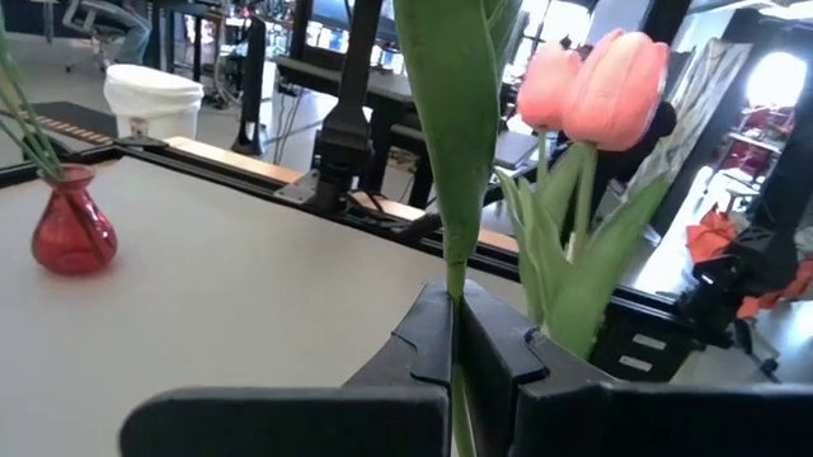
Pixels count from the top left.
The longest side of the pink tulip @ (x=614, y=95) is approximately 2 in.
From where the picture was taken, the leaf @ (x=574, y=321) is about 6 in away.
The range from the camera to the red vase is 16 in.
